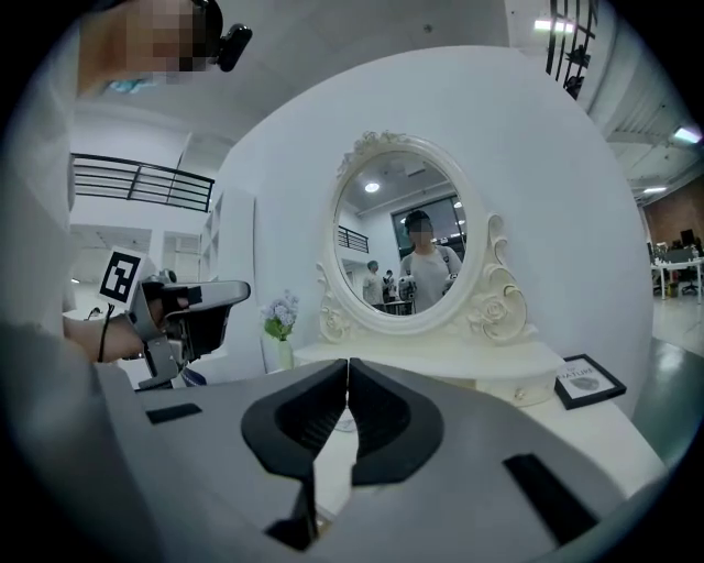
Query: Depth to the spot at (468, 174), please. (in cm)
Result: 35.7 centimetres
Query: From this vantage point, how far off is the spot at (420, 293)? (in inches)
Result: 18.1 inches
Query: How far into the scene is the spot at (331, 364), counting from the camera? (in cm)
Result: 9.6 centimetres
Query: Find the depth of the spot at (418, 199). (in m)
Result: 0.472 metres
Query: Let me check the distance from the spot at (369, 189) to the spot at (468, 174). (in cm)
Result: 33.2 centimetres
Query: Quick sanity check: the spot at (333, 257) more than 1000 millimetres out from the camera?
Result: nope
